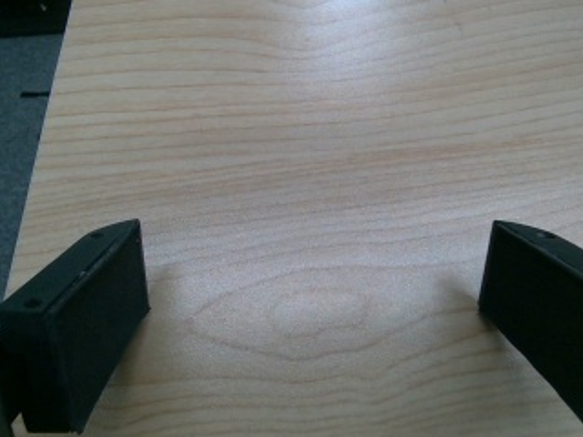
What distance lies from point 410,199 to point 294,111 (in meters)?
0.048

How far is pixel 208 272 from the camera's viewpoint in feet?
0.355

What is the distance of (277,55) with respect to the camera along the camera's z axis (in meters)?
0.146

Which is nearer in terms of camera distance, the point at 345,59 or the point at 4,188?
the point at 345,59

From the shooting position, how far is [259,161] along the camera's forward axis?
0.125 m

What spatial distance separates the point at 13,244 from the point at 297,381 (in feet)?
3.541

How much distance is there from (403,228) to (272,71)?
2.87 inches

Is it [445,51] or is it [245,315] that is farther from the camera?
[445,51]

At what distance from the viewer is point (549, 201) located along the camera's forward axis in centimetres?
12.2

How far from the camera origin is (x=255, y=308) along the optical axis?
0.341 feet

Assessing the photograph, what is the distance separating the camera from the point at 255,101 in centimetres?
13.6

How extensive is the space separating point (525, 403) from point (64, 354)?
0.101 m

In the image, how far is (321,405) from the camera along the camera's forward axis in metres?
0.094

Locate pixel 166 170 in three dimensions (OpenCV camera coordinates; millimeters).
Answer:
(-39, -15, 122)

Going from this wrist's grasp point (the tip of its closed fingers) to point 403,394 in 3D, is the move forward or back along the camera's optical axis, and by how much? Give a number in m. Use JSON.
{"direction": "back", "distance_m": 0.018}

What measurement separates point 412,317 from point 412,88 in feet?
0.267

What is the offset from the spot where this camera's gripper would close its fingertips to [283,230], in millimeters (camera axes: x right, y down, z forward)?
(-8, -4, 1)

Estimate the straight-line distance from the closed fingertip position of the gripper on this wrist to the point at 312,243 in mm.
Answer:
1

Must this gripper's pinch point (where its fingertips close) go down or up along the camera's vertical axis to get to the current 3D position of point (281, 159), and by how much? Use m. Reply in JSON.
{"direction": "up", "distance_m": 0.026}

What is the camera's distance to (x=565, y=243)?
0.079 meters

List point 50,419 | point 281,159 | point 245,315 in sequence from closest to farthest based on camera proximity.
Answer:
point 50,419, point 245,315, point 281,159

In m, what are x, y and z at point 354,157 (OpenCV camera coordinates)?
(0.020, -0.019, 0.127)

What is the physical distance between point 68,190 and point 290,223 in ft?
0.224

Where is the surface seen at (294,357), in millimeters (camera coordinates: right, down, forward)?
(1, 35, 99)

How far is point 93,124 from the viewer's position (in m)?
0.129

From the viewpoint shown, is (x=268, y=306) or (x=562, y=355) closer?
(x=562, y=355)

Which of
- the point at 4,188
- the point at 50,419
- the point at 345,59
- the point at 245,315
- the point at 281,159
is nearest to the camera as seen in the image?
the point at 50,419
